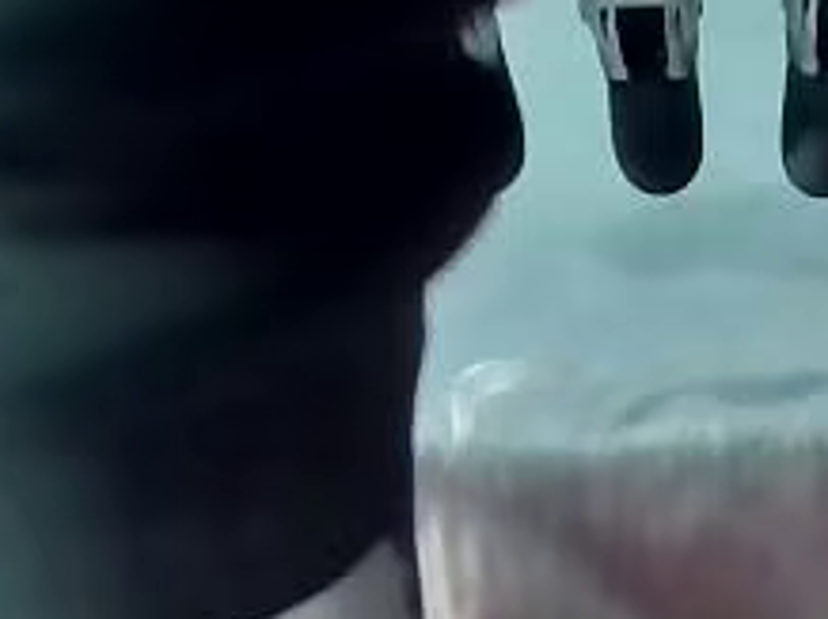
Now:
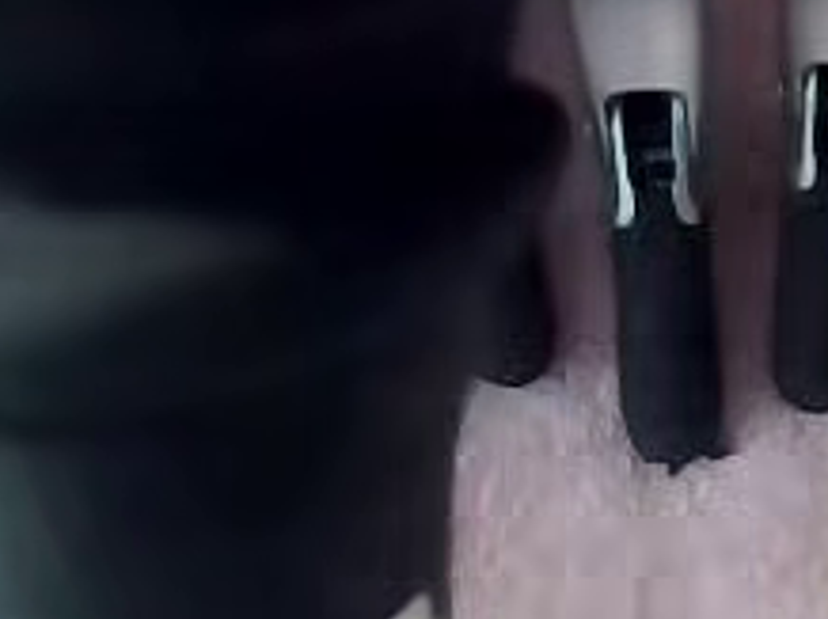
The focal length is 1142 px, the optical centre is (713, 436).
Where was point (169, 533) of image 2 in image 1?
on the gripper
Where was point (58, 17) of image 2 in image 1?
on the gripper
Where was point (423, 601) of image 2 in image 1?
on the gripper
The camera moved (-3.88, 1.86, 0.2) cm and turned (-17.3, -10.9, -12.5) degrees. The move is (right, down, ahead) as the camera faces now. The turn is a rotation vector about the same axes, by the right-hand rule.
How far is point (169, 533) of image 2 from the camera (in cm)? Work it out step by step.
Match in image 1: it moves with the camera, so can't triangulate
Depth ≈ 5.2 cm
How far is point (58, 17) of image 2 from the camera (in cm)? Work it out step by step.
Match in image 1: it moves with the camera, so can't triangulate
Depth ≈ 4.2 cm
